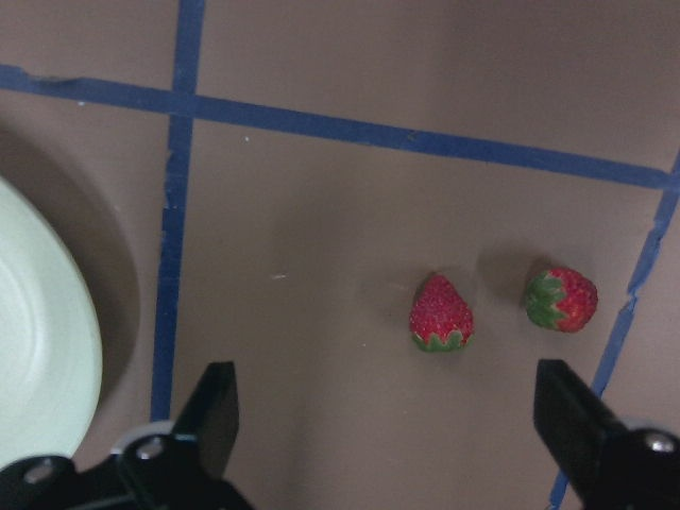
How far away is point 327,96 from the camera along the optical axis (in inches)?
8.44

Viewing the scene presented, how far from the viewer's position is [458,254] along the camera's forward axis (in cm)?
24.6

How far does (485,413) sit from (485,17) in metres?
0.20

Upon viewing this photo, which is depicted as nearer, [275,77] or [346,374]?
[275,77]

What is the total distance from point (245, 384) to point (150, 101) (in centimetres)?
14.2

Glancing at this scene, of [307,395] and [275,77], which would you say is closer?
[275,77]

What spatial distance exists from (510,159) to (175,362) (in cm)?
19.0

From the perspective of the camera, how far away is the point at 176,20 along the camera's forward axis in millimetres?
198

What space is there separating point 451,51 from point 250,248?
4.92 inches

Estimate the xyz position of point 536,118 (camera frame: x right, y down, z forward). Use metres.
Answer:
(0.086, -0.062, 0.228)

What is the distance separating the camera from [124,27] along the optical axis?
19.7 centimetres

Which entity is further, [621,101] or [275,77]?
[621,101]

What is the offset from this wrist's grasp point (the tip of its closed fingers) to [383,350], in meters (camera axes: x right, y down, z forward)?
(0.006, 0.012, 0.099)

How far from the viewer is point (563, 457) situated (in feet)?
0.41

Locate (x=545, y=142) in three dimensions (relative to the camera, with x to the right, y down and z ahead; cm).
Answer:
(9.2, -5.2, 23.2)

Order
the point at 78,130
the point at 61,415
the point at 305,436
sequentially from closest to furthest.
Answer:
the point at 78,130
the point at 61,415
the point at 305,436

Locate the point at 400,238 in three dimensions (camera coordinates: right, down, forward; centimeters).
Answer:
(2.5, -0.7, 23.9)

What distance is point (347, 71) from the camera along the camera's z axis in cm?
21.2

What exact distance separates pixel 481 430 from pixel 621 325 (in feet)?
0.32

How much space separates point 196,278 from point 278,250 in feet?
0.14

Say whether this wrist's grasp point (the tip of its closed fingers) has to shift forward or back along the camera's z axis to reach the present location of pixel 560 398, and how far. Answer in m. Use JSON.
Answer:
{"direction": "back", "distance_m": 0.033}

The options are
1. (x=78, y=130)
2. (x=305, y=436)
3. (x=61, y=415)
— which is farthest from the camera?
(x=305, y=436)

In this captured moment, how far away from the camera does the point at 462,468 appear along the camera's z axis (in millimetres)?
291

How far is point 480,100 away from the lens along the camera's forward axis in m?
0.22

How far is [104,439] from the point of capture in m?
0.26

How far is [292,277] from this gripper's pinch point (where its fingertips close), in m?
0.09

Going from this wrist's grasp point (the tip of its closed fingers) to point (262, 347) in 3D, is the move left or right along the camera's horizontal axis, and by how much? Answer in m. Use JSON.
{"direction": "left", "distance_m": 0.054}
